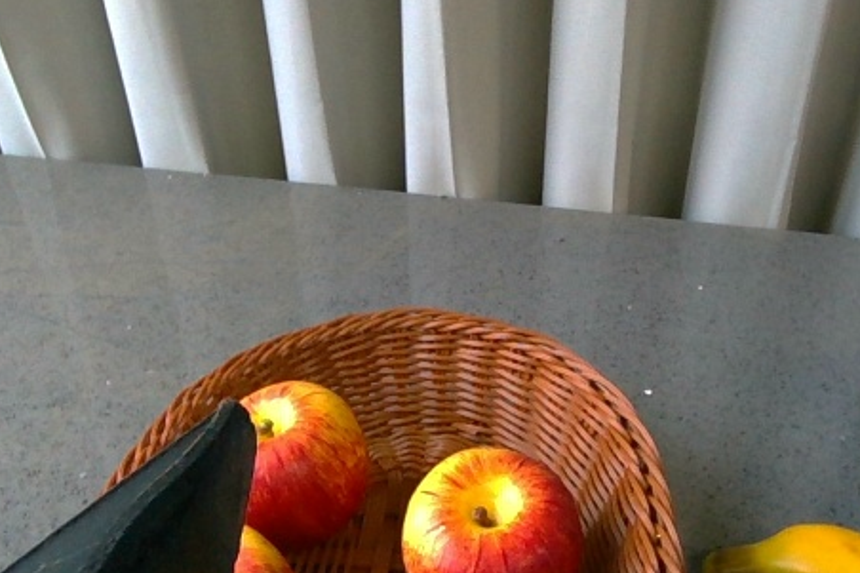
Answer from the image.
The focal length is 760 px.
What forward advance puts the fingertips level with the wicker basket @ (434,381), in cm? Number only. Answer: 25.4
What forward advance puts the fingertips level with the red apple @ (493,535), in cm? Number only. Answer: 11.7
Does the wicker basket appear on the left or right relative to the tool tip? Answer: left
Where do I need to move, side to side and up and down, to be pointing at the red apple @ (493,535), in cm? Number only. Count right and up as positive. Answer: [-0.6, -15.8]
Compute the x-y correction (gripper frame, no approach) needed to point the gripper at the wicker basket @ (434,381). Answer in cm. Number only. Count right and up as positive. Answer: [-3.7, -19.4]
